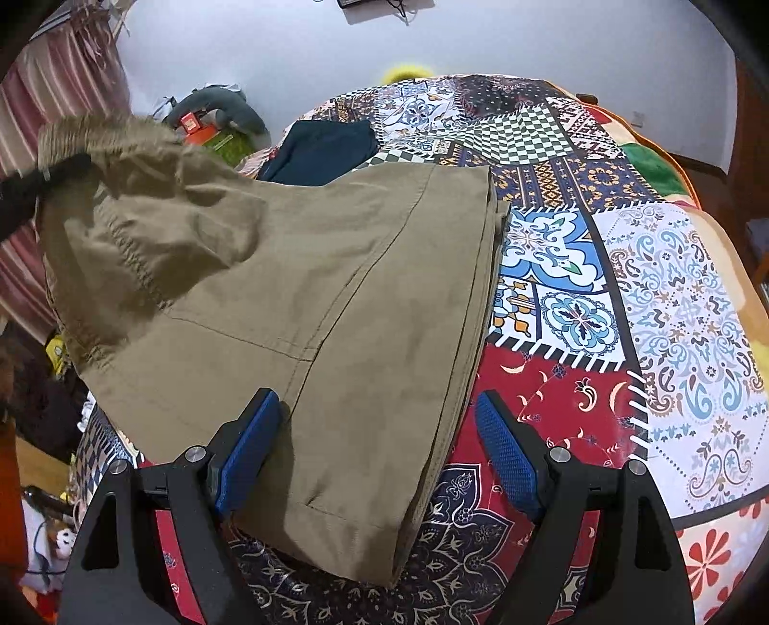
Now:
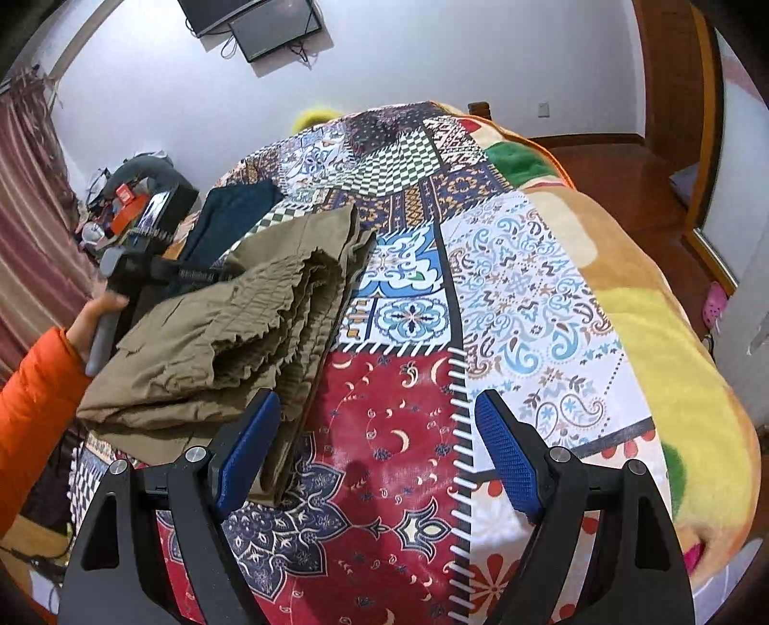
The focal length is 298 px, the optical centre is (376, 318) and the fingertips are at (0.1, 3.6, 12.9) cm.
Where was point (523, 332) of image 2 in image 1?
[700, 371]
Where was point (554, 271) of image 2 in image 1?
[719, 309]
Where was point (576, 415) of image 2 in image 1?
[732, 471]
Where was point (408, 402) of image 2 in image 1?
[587, 431]
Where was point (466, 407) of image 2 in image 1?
[646, 447]
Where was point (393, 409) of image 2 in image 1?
[571, 440]
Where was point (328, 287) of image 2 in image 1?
[479, 254]
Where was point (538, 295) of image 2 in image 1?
[706, 332]
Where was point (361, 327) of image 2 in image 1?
[529, 319]
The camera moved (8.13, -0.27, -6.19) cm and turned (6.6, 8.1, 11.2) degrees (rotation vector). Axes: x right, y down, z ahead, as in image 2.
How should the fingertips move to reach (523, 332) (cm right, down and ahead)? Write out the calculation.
Match in image 1: (700, 371)
Lens distortion: too large to triangulate
Estimated depth ≈ 17.4 cm
Right of the camera ≈ 9.4 cm
Down from the camera ≈ 0.9 cm
Offset = (right, down, depth) - fingertips = (9.4, 0.9, 17.4) - (0.1, 3.6, 12.9) = (9.3, -2.7, 4.5) cm
Would closing now pinch that exact spot? no
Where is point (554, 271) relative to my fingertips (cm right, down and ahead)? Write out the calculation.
Match in image 1: (719, 309)
Lens distortion: too large to triangulate
Estimated depth ≈ 18.9 cm
Right of the camera ≈ 13.1 cm
Down from the camera ≈ -3.5 cm
Offset = (right, down, depth) - fingertips = (13.1, -3.5, 18.9) - (0.1, 3.6, 12.9) = (13.0, -7.1, 6.0) cm
Would closing now pinch that exact spot? no
